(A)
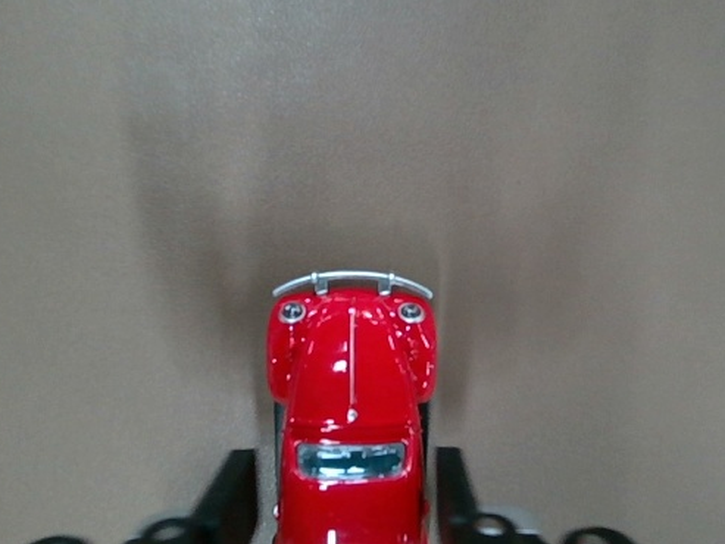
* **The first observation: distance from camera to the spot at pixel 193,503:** 17.3 centimeters
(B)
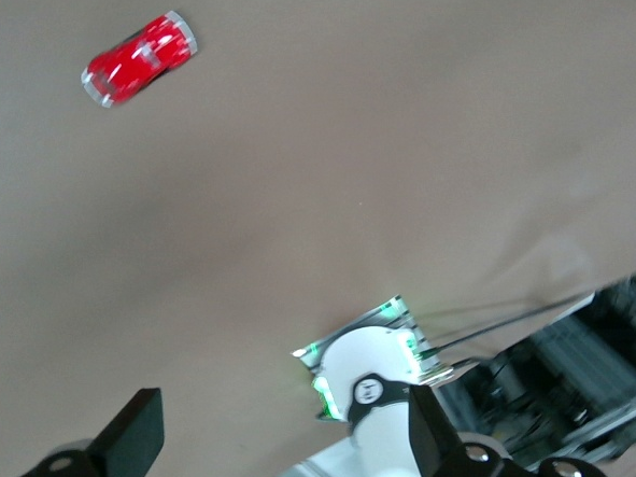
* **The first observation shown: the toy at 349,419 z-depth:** 13.3 centimeters
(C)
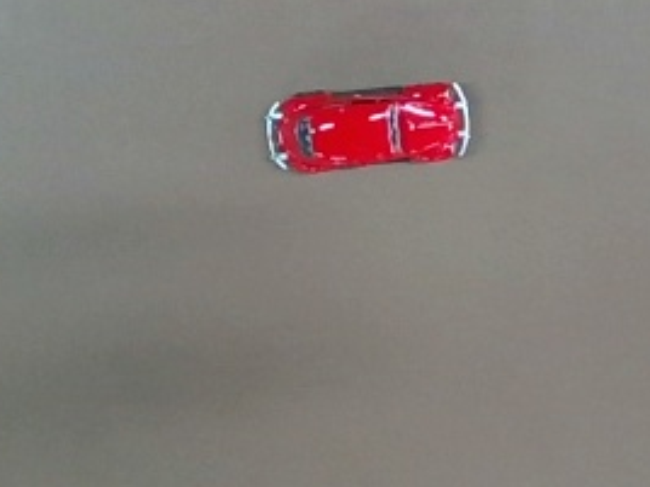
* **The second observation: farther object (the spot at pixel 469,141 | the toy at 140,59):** the spot at pixel 469,141
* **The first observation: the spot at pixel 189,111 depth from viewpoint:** 15.3 centimeters
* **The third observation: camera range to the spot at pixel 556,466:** 60.1 centimeters
